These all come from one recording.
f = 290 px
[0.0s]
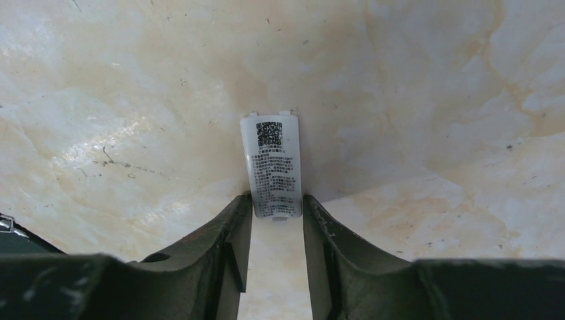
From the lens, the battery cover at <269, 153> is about 12.9 cm away.
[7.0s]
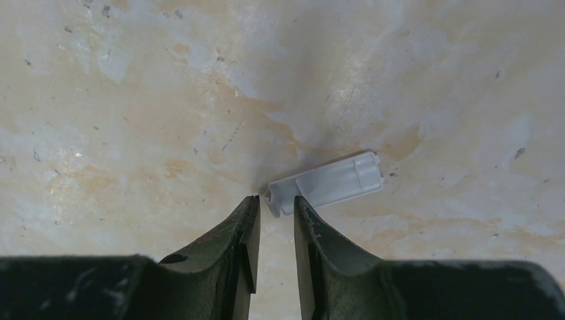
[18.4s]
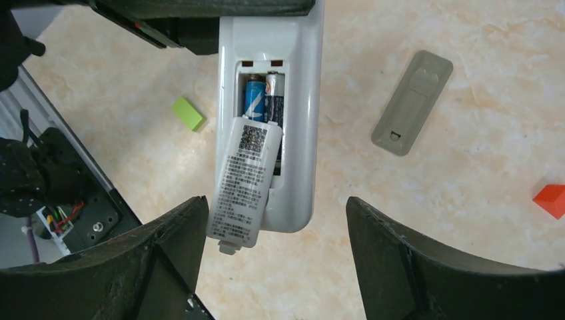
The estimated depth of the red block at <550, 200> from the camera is 31.5 cm.
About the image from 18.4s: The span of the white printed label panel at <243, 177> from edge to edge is 2.3 cm.
